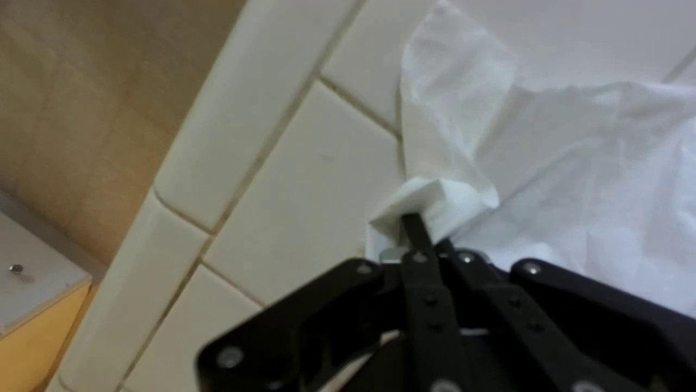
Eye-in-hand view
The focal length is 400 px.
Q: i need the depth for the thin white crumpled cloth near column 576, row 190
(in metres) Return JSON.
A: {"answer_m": 0.158}
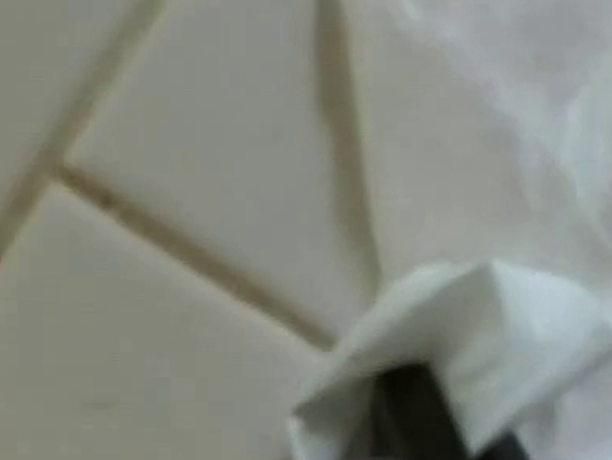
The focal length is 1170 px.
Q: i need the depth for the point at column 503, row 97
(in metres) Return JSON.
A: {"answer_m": 0.161}
